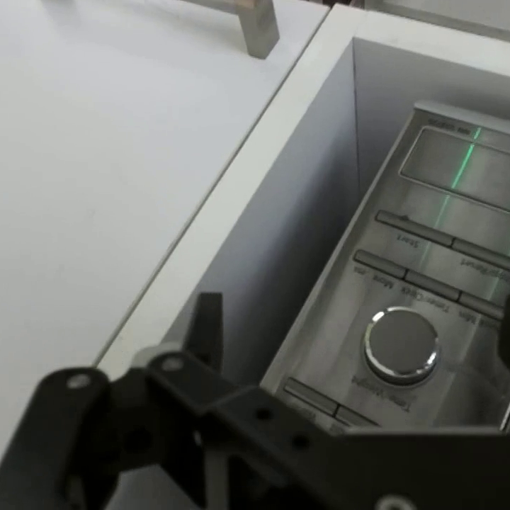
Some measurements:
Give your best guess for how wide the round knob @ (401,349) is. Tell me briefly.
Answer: Somewhere near 0.027 metres.
